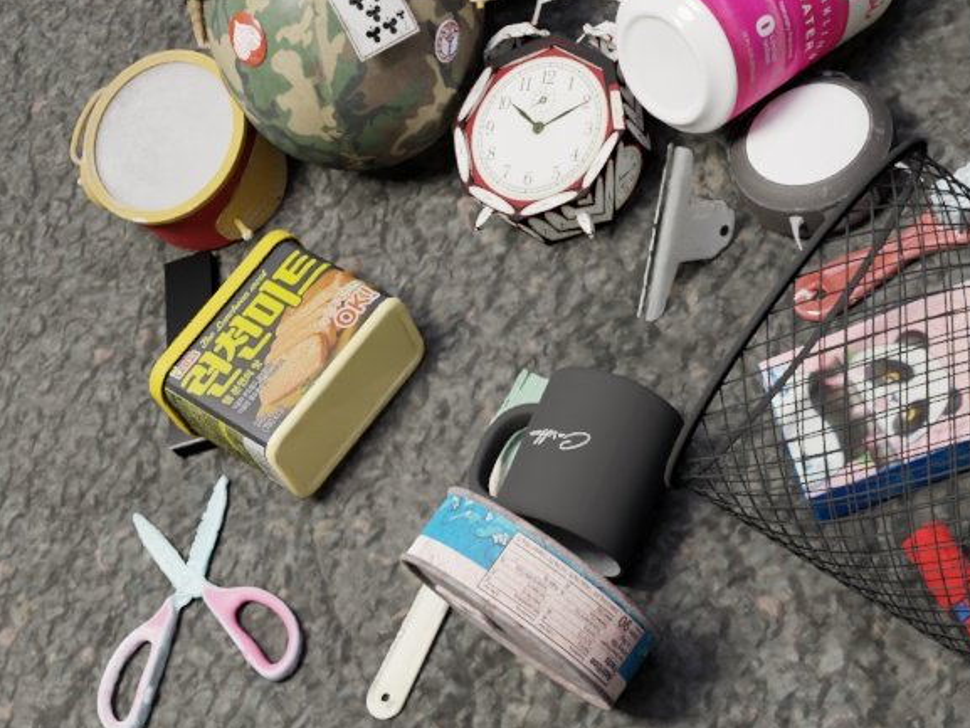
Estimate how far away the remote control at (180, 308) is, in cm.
100.6
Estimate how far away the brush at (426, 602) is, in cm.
86.8
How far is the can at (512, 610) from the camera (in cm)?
76.7
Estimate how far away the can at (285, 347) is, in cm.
92.2
